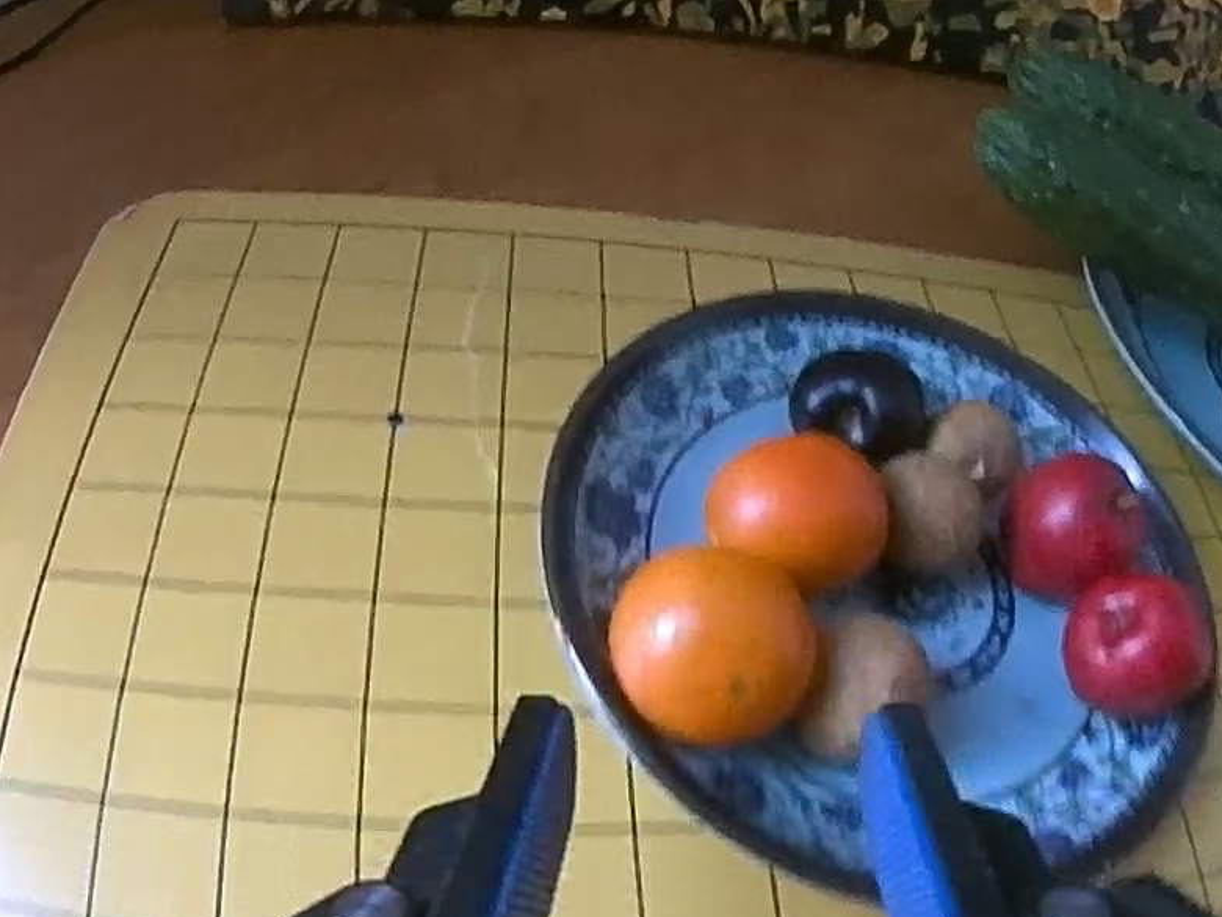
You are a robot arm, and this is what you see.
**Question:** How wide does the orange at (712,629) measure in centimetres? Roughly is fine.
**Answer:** 3 centimeters

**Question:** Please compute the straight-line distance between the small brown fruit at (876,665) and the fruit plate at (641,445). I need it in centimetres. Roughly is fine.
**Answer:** 7 centimeters

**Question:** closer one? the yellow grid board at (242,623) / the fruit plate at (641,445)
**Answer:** The yellow grid board

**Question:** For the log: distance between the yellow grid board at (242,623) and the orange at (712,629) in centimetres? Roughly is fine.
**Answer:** 9 centimeters

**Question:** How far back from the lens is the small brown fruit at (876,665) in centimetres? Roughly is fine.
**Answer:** 16 centimeters

